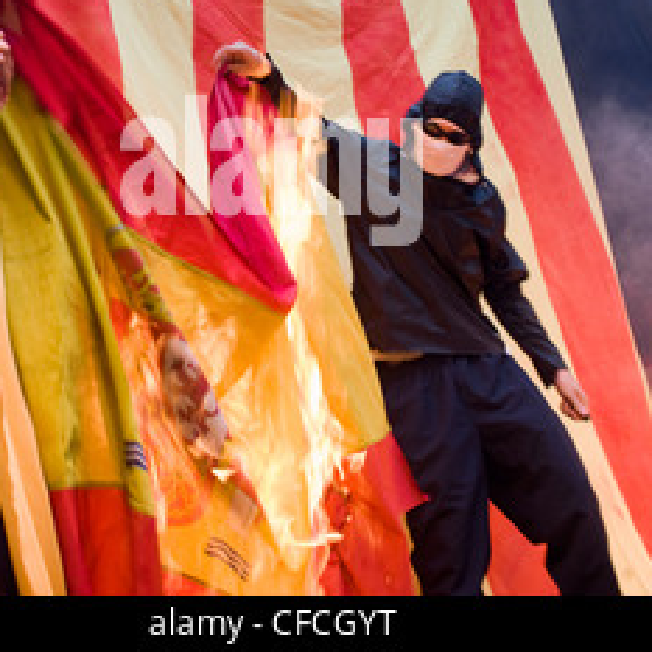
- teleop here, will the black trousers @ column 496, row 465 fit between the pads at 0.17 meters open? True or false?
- false
